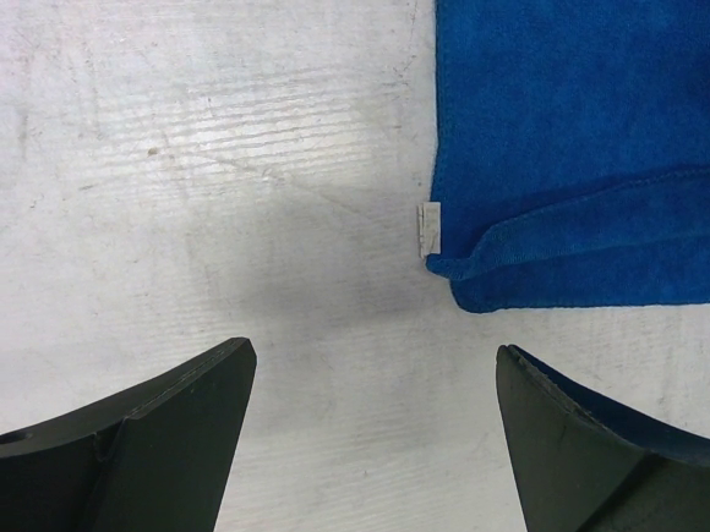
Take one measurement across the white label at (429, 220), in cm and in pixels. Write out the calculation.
Physical span ≈ 2.4 cm
Endpoints: (429, 202), (429, 253)
Span in the image = 253 - 202 = 51 px
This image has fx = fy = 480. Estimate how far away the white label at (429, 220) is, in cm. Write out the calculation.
Distance = focal length · physical span / span in the image = 480 · 2.4 / 51 = 22.6 cm
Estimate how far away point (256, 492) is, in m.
0.240
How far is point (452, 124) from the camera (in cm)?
21.4
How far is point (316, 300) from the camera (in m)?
0.223
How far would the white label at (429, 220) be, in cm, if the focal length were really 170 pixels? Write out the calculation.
Distance = focal length · physical span / span in the image = 170 · 2.4 / 51 = 8.0 cm
